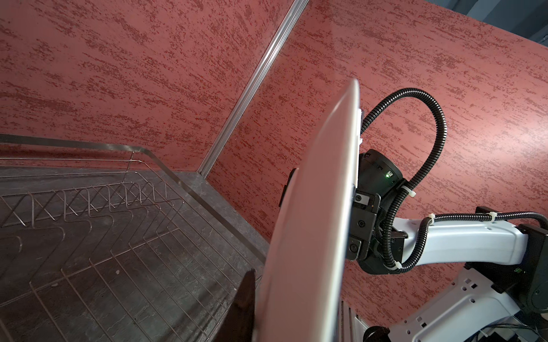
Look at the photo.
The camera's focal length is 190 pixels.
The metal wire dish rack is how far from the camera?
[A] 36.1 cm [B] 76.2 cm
A

